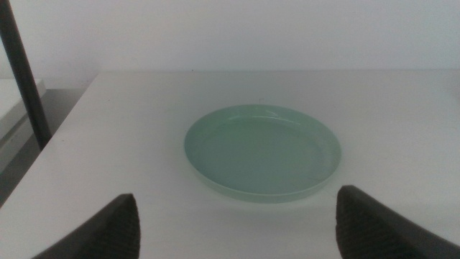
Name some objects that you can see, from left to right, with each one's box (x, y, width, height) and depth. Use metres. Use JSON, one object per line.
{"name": "black metal pole", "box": [0, 0, 52, 150], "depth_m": 0.364}
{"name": "green round tray", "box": [185, 105, 156, 98], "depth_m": 0.403}

